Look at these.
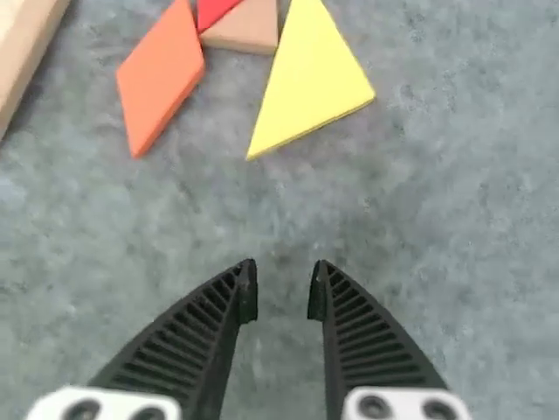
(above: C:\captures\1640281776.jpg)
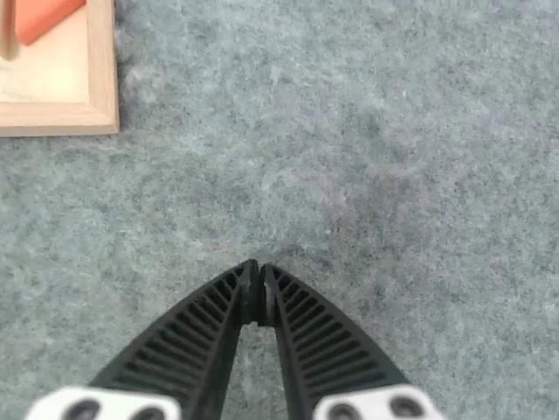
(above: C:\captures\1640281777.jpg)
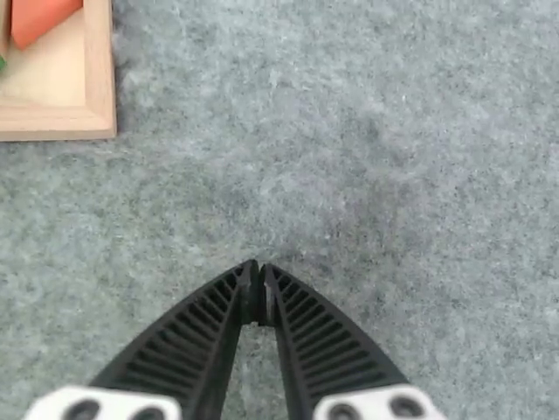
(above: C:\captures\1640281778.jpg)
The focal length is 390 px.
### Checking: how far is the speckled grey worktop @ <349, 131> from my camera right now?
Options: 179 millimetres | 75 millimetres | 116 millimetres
179 millimetres

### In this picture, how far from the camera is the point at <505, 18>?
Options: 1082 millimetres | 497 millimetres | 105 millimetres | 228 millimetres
228 millimetres

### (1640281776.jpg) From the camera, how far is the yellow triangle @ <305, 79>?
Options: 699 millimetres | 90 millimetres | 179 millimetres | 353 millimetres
179 millimetres

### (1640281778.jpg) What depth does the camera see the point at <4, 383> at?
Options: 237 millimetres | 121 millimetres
121 millimetres

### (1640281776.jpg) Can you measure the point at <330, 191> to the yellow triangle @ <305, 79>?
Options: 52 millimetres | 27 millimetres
52 millimetres

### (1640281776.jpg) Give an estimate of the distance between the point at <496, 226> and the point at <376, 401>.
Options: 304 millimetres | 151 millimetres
151 millimetres

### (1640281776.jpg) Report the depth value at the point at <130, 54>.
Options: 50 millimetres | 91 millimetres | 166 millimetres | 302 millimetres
166 millimetres

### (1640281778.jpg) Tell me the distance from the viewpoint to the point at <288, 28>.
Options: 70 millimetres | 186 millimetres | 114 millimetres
186 millimetres

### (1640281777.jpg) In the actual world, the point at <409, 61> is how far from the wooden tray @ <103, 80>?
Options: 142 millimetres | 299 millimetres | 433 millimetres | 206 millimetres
142 millimetres

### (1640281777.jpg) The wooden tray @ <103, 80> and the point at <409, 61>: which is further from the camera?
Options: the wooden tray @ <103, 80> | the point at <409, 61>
the point at <409, 61>

